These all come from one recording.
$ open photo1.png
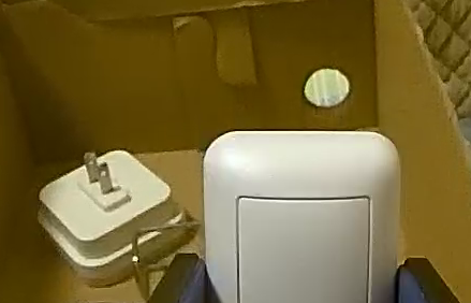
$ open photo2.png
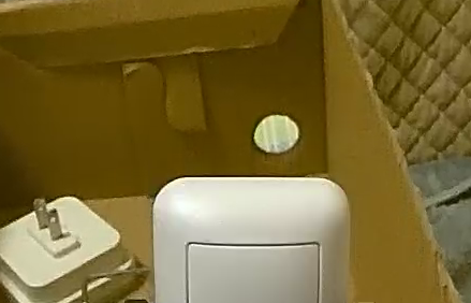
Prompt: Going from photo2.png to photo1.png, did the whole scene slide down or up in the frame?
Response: up

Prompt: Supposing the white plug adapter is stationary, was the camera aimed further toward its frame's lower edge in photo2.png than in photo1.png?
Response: no

